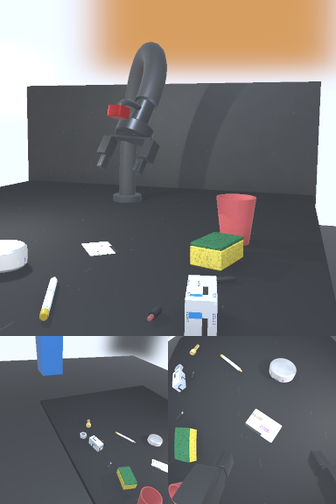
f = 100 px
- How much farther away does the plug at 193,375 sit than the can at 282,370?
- By about 5.3 centimeters.
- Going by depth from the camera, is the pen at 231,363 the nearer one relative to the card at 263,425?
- Nope
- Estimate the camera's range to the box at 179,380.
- Roughly 26.1 centimeters.
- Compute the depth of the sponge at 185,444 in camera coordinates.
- 21.6 centimeters, roughly.
